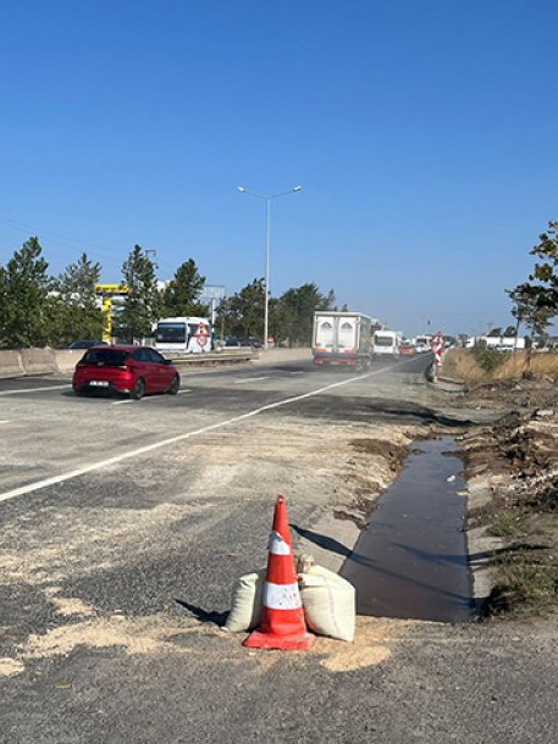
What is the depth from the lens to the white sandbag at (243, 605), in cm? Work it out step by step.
Edge pixels: (254, 572), (239, 632)
Real span parallel to the image plane ≈ 37.8 cm
Span in pixels = √((254 − 239)² + (632 − 572)²) = 62 px
Focal length ≈ 830 px
Depth = focal length × real span ÷ span in pixels = 830 × 37.8 ÷ 62 = 506.0 cm
